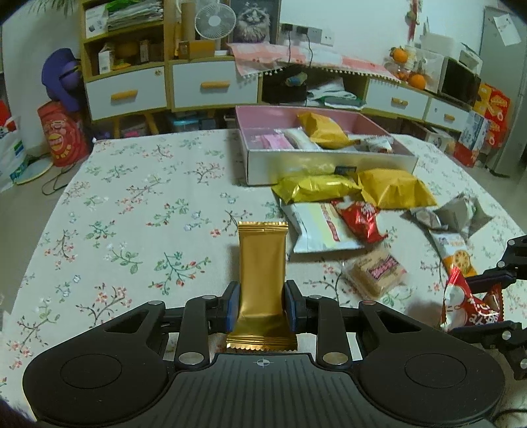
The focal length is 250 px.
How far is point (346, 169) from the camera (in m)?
0.292
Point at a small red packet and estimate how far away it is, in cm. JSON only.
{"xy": [357, 215], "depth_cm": 21.6}
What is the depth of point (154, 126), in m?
0.969
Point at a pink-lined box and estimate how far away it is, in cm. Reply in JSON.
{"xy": [329, 162], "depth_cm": 28.5}
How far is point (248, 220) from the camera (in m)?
0.251
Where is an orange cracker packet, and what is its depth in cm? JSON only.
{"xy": [456, 254], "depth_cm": 20.7}
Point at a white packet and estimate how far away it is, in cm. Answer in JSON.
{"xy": [316, 227], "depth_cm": 22.5}
